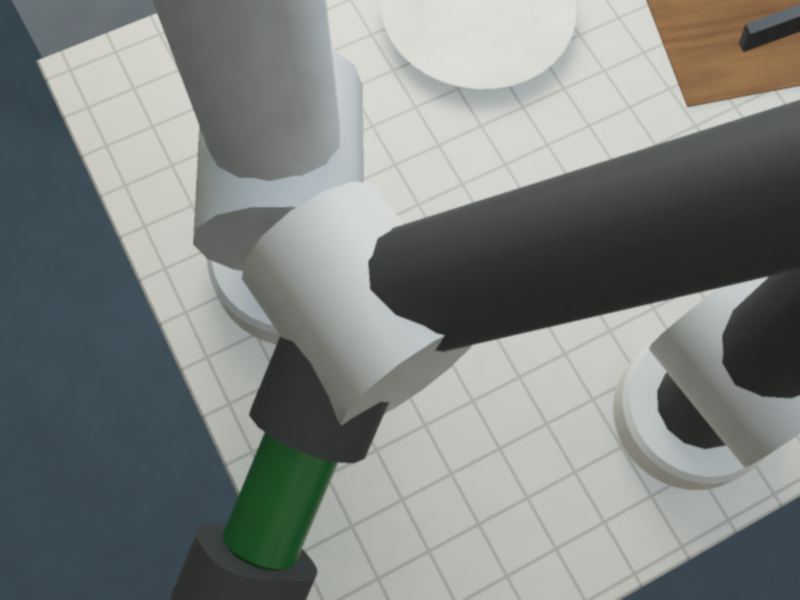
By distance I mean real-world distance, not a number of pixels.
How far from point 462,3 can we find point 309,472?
1.577ft

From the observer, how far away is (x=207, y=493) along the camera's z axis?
1258mm

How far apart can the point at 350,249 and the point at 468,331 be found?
0.216 feet

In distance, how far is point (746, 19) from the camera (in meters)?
0.808

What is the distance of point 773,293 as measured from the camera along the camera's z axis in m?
0.481

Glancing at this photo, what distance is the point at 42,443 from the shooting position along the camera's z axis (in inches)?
50.18

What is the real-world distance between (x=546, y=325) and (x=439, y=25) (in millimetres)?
446

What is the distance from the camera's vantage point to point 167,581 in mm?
1218

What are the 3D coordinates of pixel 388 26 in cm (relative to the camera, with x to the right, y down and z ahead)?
(-0.9, -22.0, 77.8)

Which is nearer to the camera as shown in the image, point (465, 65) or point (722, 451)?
point (722, 451)

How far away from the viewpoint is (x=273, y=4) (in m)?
0.383

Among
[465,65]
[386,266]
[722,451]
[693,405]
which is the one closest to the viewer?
[386,266]

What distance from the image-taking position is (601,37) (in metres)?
0.800

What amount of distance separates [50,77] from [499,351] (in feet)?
1.368

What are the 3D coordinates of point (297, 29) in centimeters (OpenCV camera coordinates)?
(-4.3, -11.4, 40.8)

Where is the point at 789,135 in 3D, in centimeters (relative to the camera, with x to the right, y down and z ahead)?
(14.0, -5.9, 34.6)

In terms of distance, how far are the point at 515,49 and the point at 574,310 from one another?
439 millimetres

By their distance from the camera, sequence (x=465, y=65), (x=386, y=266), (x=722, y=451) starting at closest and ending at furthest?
(x=386, y=266), (x=722, y=451), (x=465, y=65)

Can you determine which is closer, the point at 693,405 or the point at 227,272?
the point at 693,405

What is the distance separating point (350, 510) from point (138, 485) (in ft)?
2.239

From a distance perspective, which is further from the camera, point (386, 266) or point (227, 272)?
point (227, 272)

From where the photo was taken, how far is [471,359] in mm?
698

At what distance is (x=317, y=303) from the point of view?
43.6 centimetres
